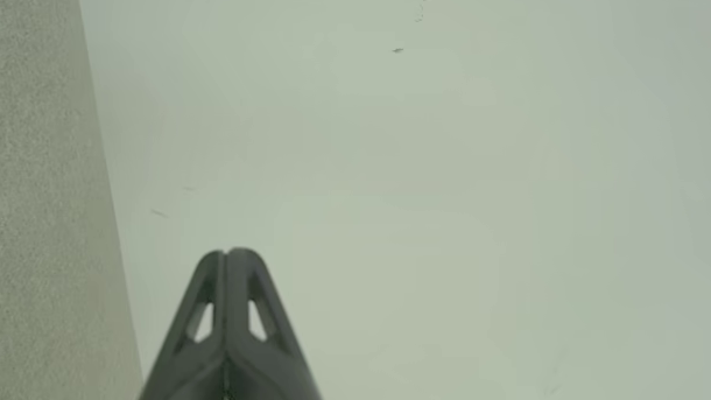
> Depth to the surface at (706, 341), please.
~64.1 cm
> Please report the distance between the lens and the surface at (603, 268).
~60.6 cm
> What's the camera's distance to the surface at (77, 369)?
~32.3 cm
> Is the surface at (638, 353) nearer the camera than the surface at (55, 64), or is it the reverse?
the surface at (55, 64)
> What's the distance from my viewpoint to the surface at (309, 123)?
~52.1 cm
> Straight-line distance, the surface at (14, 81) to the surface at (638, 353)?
~63.7 cm
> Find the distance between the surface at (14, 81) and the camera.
~25.0 cm
